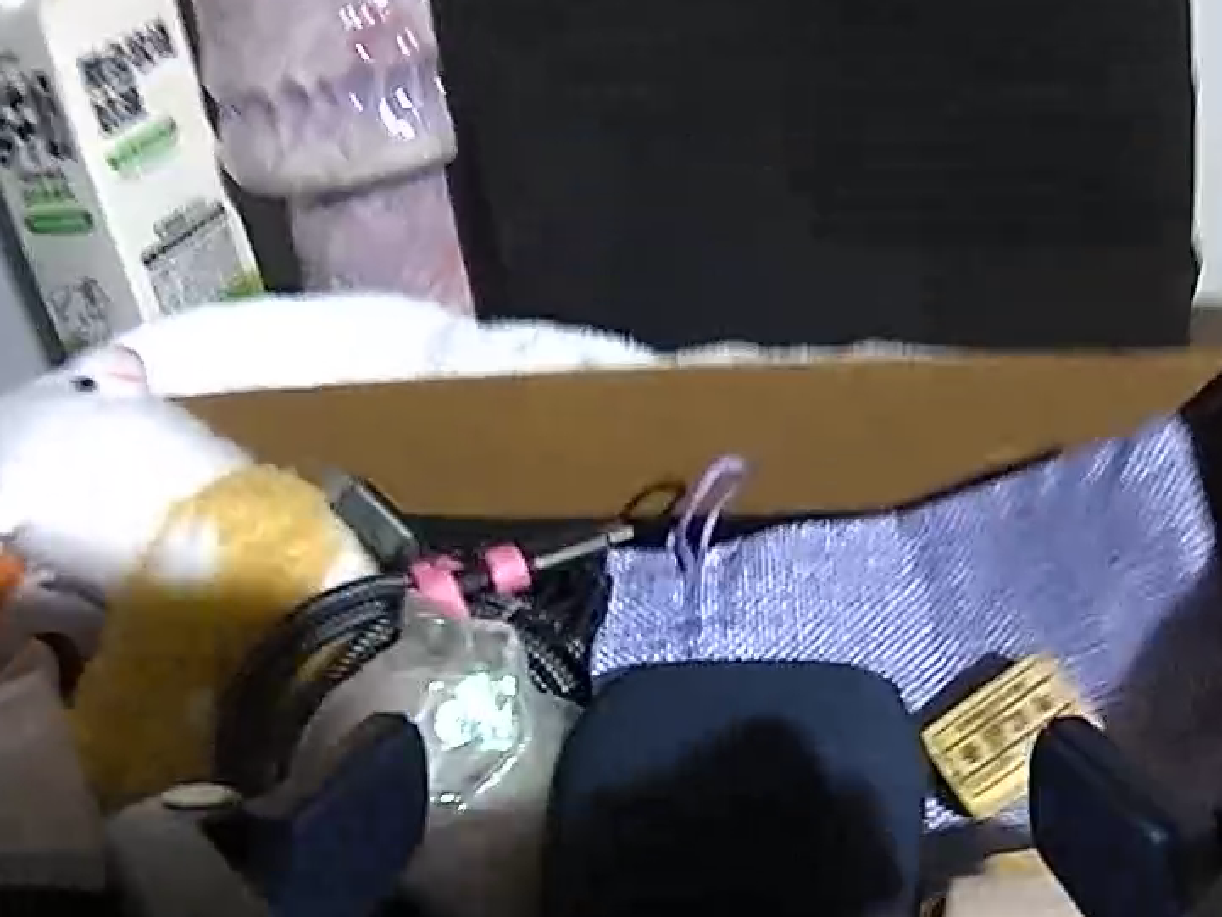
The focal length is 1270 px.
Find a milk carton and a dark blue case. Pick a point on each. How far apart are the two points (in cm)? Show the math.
Milk carton: at (112, 134), depth ≈ 44.1 cm
Dark blue case: at (731, 846), depth ≈ 20.9 cm
Difference in the image plane ≈ 30.8 cm
Depth difference = 44.1 − 20.9 = 23.2 cm
Straight-line distance = √(difference in the image plane² + depth difference²) = √(30.8² + 23.2²) = 38.6 cm
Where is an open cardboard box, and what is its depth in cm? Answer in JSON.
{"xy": [731, 414], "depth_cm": 30.6}
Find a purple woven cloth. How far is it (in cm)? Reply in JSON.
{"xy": [934, 575], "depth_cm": 27.7}
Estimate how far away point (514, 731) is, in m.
0.226
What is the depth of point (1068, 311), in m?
0.397
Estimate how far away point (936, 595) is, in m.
0.274
